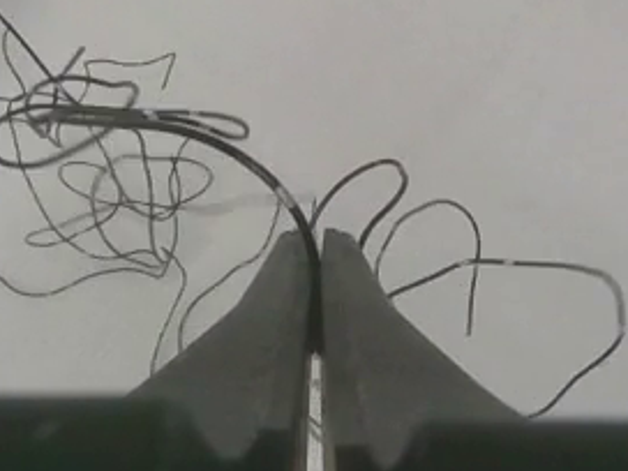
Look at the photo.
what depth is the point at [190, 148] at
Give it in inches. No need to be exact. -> Around 22 in
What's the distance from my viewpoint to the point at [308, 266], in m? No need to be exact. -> Around 0.13 m
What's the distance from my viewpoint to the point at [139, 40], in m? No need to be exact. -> Around 0.60 m
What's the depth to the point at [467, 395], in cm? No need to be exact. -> Around 9 cm
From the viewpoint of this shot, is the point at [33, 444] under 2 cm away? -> No
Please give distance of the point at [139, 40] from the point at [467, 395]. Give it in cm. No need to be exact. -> Around 55 cm
